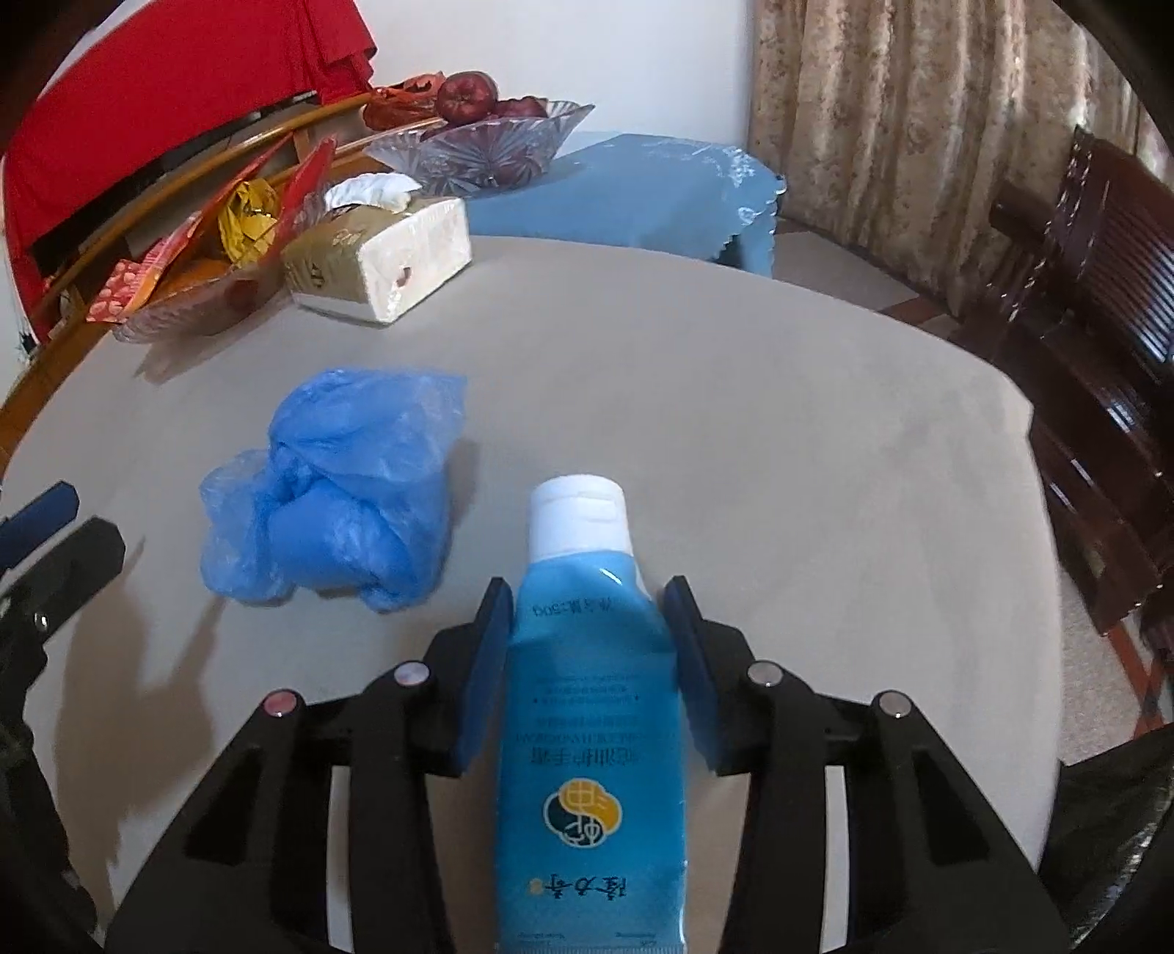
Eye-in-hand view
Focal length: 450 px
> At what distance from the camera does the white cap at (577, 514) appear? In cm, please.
Somewhere near 12 centimeters.
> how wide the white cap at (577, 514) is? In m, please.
Probably around 0.03 meters.
